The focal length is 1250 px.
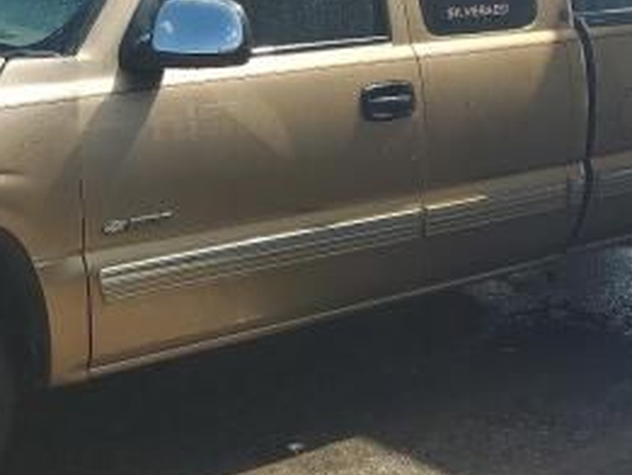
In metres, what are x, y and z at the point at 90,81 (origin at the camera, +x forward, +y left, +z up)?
(3.44, 0.63, 0.43)

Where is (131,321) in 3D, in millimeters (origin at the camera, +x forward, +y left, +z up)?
(3623, 532, -243)

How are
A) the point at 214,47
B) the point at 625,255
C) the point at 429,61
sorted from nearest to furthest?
the point at 214,47 < the point at 429,61 < the point at 625,255

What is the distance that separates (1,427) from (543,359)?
8.54 ft

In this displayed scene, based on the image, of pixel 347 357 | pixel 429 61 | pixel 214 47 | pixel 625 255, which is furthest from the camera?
pixel 625 255

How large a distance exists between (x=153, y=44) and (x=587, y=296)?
11.3ft

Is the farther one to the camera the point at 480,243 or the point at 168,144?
the point at 480,243

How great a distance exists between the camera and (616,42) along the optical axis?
506 cm

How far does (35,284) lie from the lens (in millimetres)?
3392

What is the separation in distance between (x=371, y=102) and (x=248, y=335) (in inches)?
33.8

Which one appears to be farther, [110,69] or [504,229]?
[504,229]

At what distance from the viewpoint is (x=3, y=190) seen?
325cm

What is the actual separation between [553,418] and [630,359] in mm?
835

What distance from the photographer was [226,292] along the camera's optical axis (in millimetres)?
3836

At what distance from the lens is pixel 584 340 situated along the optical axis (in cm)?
562

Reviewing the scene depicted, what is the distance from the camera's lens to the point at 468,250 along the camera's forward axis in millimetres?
4625

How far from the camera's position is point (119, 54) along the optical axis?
3.50 m

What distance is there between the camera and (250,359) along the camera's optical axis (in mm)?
5136

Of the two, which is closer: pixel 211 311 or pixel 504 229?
pixel 211 311

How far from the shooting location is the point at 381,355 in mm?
5284

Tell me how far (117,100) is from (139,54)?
0.47 ft

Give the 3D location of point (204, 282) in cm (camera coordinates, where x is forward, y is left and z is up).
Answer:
(376, 33, -13)

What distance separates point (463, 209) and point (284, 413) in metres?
0.97
